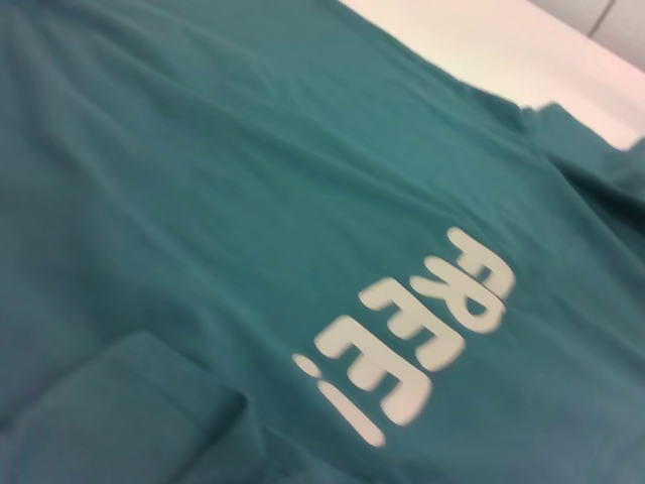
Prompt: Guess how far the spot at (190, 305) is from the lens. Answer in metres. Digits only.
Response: 0.269

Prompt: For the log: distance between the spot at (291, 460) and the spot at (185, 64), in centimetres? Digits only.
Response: 27.9

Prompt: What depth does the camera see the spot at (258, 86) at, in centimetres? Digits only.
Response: 42.5

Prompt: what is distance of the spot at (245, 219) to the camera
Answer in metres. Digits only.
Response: 0.331

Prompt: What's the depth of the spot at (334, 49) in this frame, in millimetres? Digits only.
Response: 499

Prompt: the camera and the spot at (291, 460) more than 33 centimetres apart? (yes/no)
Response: no

